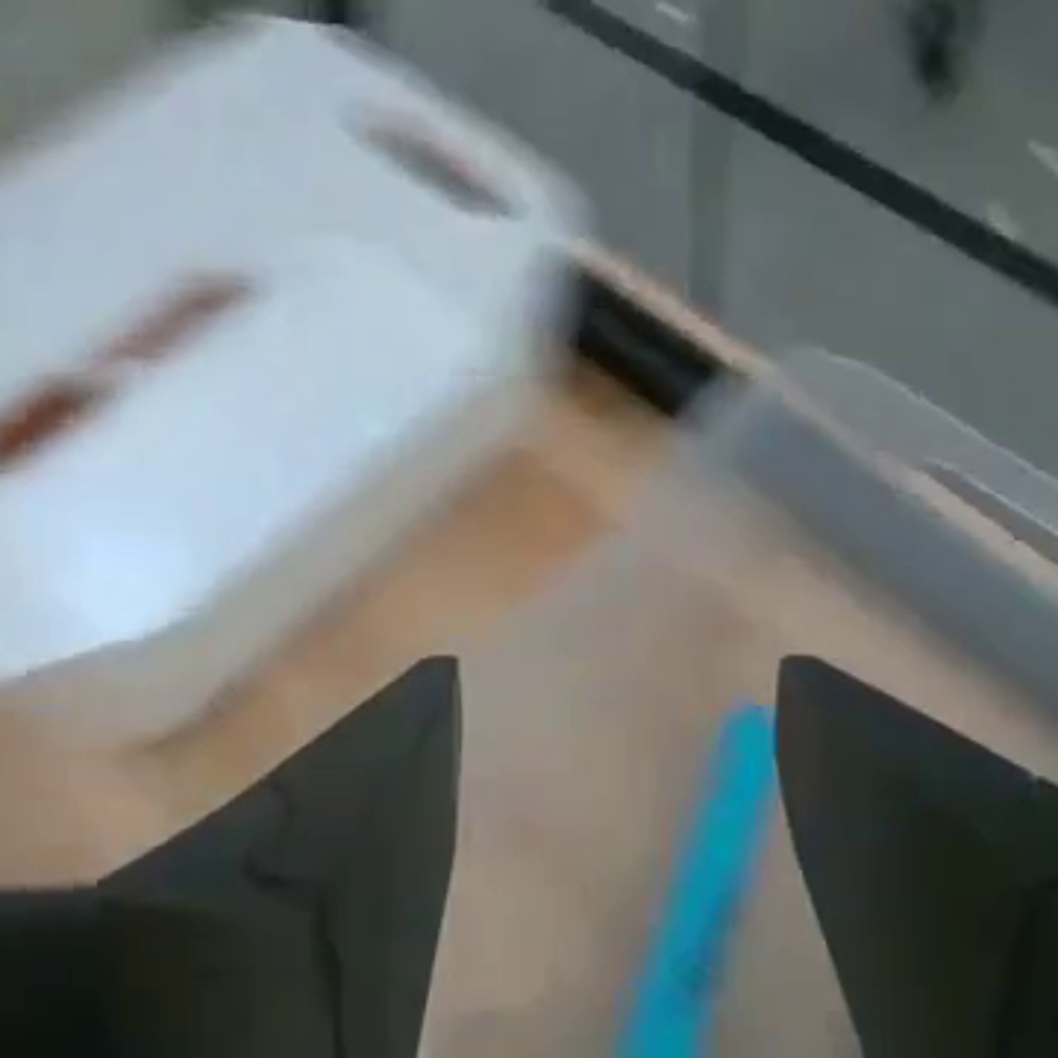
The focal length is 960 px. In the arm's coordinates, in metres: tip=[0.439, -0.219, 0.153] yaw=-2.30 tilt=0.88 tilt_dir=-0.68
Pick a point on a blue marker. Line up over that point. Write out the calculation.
Blue marker: at (706, 853)
Going straight down, the gripper lands at: (611, 908)
Error right in the image ≈ 0.025 m
Error up in the image ≈ 0.011 m
Image right, in the arm's axes = (cos(yaw), sin(yaw)) = (cos(-2.30), sin(-2.30)) = (-0.666, -0.746)
Image up, in the arm's axes = (-sin(yaw), cos(yaw)) = (0.746, -0.666)
Move = error right × image right + error up × image up = 0.025 × (-0.666, -0.746) + 0.011 × (0.746, -0.666) = (-0.008, -0.026) m
New position = tip + move = (0.439, -0.219) + (-0.008, -0.026) = (0.431, -0.245) m
Distance to move = √((-0.008)² + (-0.026)²) = 0.027 m
Lined up before moving (within 0.02 m)? 0.027 ≥ 0.02, so no
